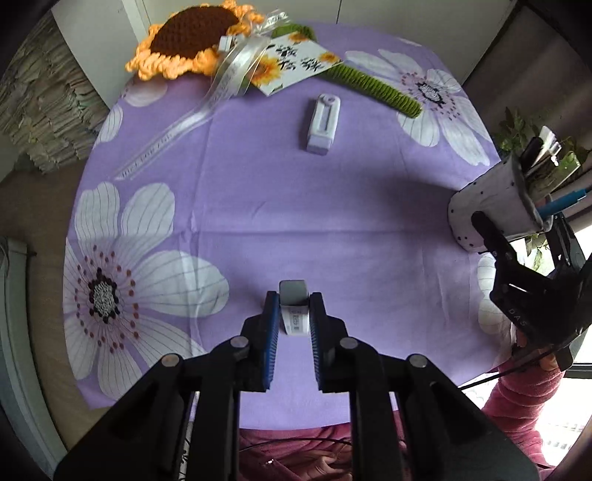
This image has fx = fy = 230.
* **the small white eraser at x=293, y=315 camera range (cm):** 12.2
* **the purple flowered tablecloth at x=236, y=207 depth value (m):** 0.172
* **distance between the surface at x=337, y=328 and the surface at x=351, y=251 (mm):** 90
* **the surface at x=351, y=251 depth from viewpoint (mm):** 169
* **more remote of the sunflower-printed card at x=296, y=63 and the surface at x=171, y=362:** sunflower-printed card at x=296, y=63
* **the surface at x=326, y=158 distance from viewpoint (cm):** 18.8
